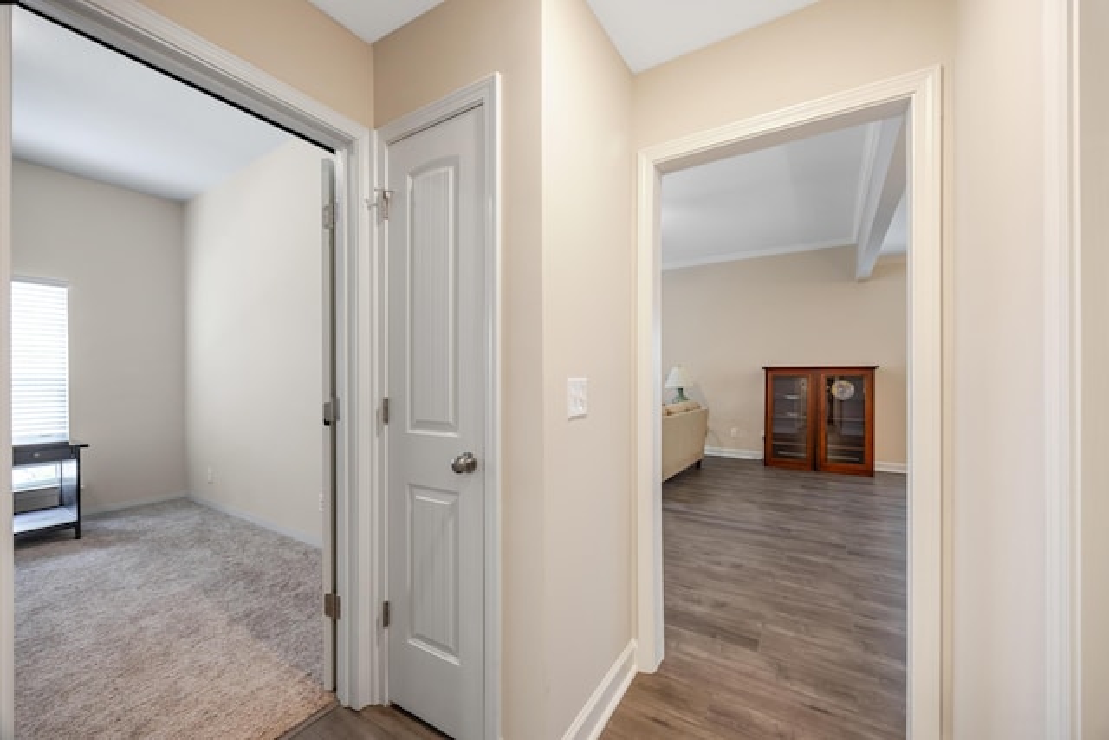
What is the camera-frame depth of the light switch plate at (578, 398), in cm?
142.5
